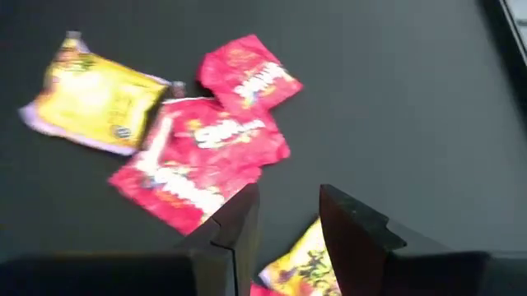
46 mm of clearance, enough for the red packet at column 248, row 79? -> nope
How far is the red packet at column 248, row 79 to the yellow Sour Patch packet at column 97, row 97? -> 115 mm
